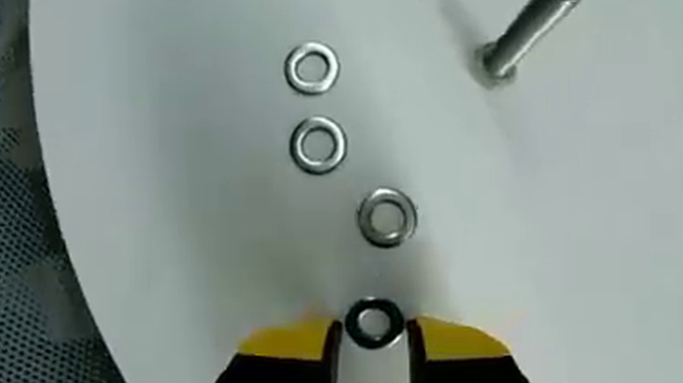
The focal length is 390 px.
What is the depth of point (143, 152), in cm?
13.1
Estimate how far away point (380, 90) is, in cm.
13.3
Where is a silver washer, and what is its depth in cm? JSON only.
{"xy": [311, 50], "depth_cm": 13.5}
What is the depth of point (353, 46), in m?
0.135
